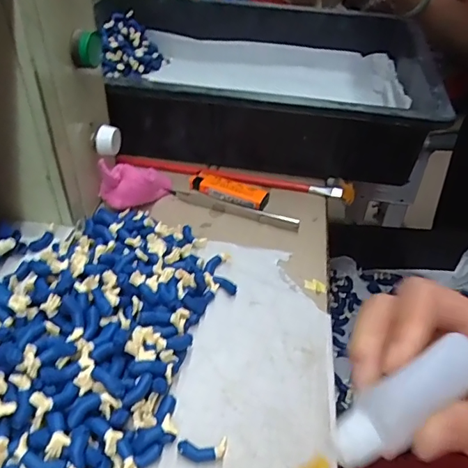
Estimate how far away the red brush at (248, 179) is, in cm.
49.6
